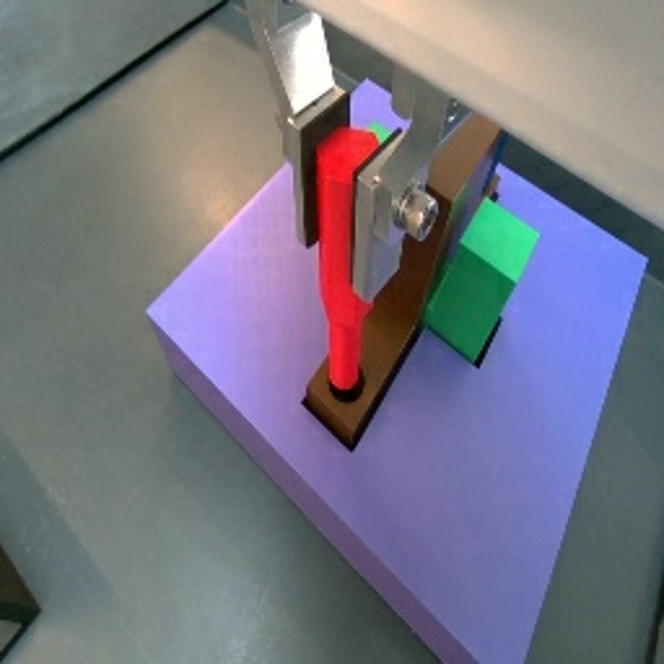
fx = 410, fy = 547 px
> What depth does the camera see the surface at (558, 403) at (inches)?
~8.7 inches
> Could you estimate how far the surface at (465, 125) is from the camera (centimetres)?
~18.7 centimetres
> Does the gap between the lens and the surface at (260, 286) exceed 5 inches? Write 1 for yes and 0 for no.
1
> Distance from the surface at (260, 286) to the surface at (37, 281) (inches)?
~7.4 inches
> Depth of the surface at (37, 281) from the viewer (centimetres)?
~30.3 centimetres
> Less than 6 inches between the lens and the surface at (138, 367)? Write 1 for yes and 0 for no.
0
